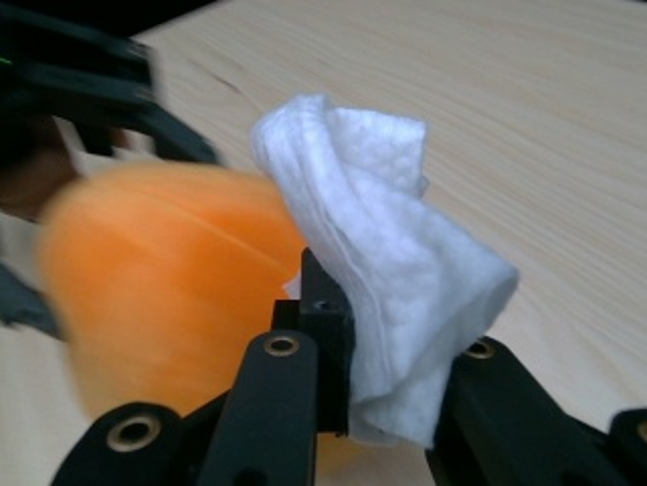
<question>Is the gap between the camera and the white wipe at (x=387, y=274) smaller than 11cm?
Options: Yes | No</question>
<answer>Yes</answer>
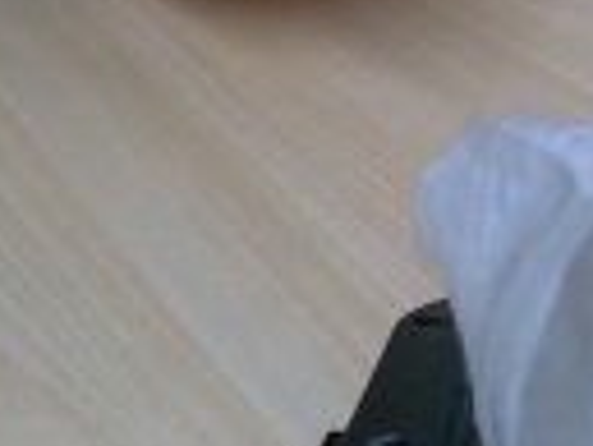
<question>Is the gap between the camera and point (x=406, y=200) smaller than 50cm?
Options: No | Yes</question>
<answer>Yes</answer>
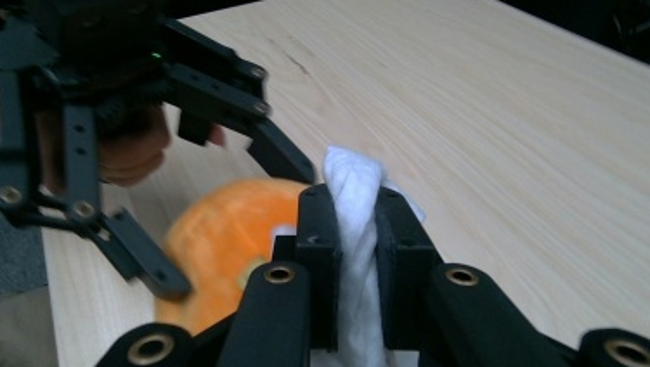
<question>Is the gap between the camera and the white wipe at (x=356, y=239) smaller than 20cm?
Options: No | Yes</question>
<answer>Yes</answer>
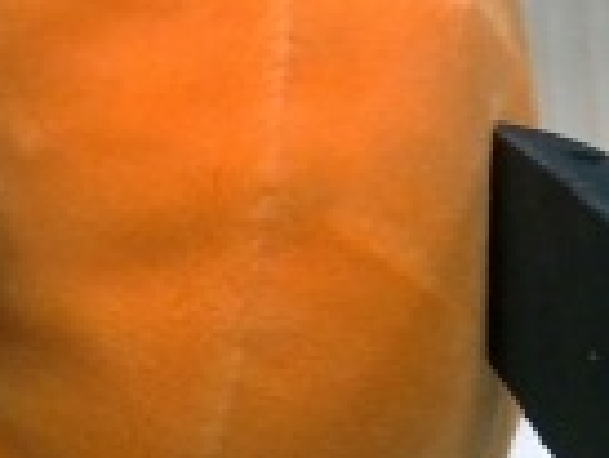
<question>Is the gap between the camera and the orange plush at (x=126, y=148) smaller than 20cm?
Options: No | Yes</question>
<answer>Yes</answer>
